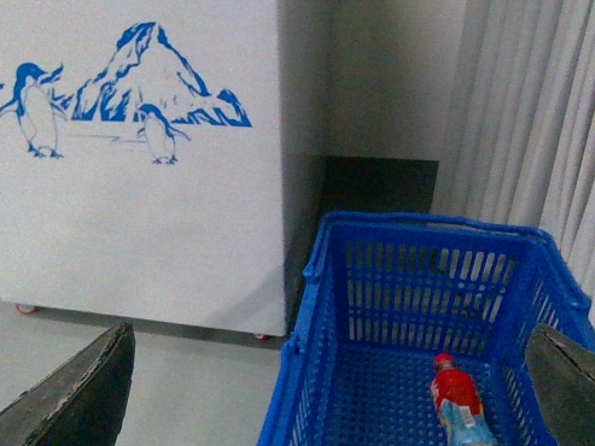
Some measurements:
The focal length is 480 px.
I need the actual distance from the drink at pixel (466, 433) to the spot at (584, 435), not the on-screen one.
Answer:
The vector from the drink at pixel (466, 433) to the spot at (584, 435) has a length of 59.1 centimeters.
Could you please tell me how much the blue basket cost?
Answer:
The photo can't show that.
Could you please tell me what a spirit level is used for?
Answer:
A spirit level is used to check whether a surface is perfectly horizontal or vertical.
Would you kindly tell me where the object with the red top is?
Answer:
It is inside the blue basket.
Taking the spot at (576, 388) as the closer one, how much farther is the drink at pixel (466, 433)?
Answer:
The drink at pixel (466, 433) sits deeper in the scene than the spot at (576, 388), by 51.8 centimeters.
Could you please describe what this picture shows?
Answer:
A blue basket holding an item with a red top stands beside a large white panel decorated with a blue drawing of penguins and a mountain, with dark gripper fingers at the lower edges.
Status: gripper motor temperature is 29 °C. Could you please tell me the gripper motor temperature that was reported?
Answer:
The reported gripper motor temperature is 29 °C.
